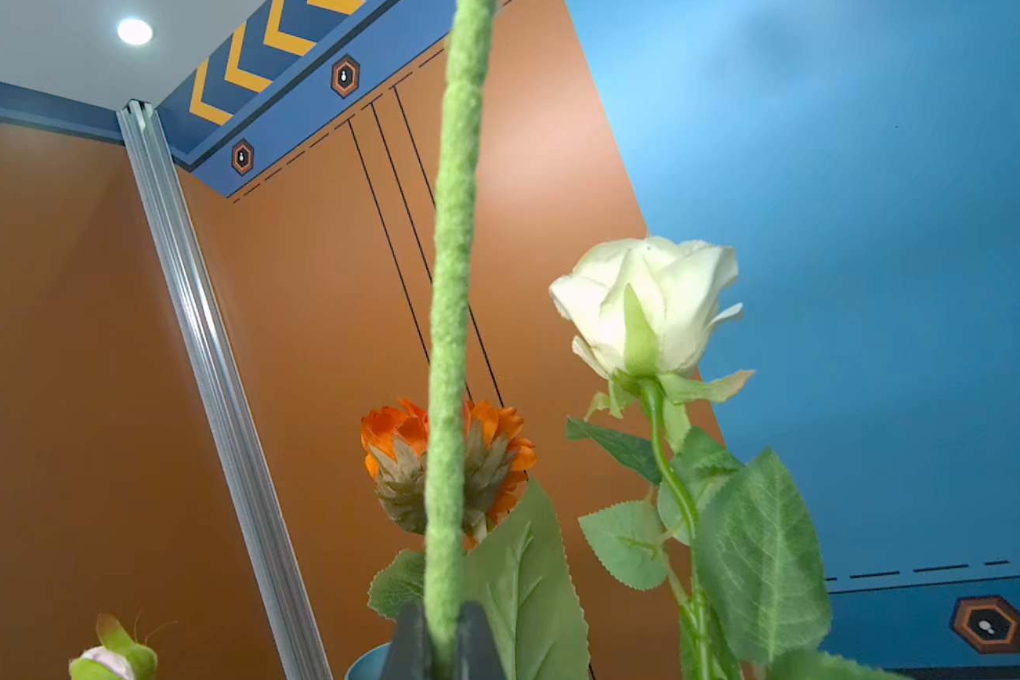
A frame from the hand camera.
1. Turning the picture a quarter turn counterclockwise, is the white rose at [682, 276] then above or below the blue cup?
above
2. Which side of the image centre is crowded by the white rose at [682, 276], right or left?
right
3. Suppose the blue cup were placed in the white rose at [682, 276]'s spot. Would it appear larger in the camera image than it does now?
yes
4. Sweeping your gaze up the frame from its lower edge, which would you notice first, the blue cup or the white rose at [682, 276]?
the blue cup
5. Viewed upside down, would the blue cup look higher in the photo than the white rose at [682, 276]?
yes
